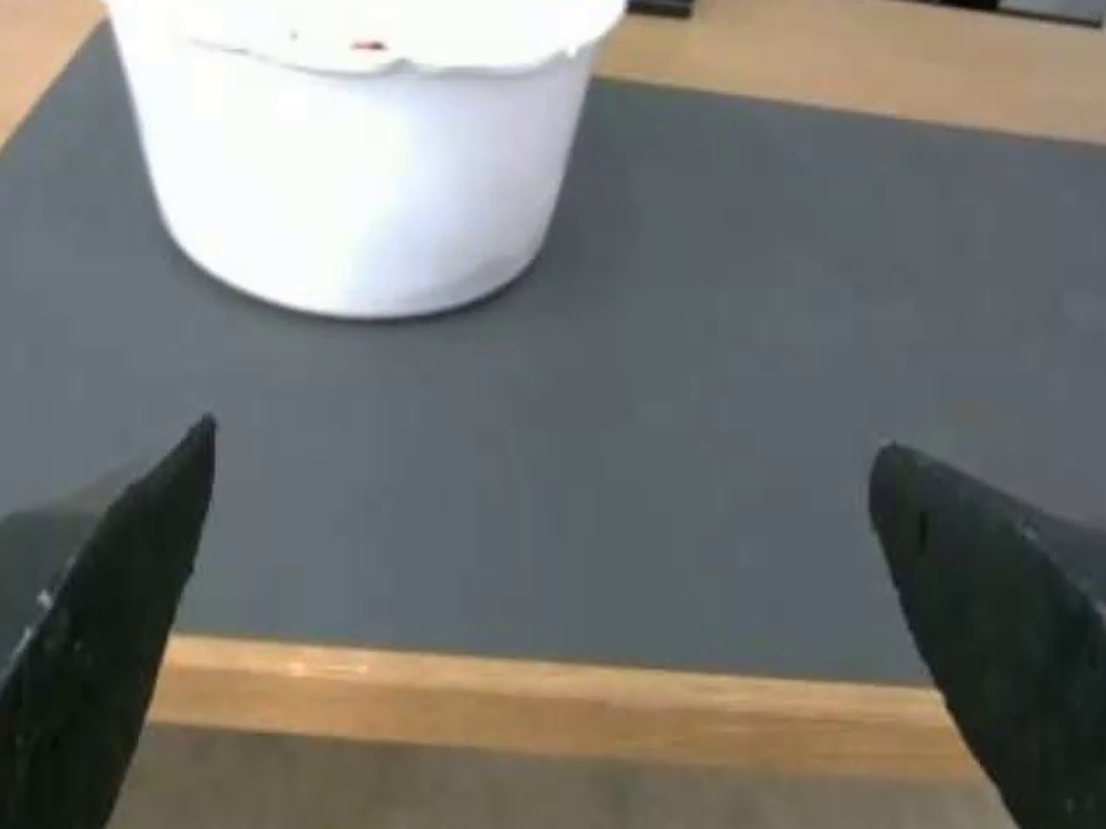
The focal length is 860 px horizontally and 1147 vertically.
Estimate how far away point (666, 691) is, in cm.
25.5
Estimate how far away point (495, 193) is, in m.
0.334
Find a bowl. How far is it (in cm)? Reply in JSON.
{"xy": [351, 100], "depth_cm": 29.1}
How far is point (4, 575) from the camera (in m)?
0.090
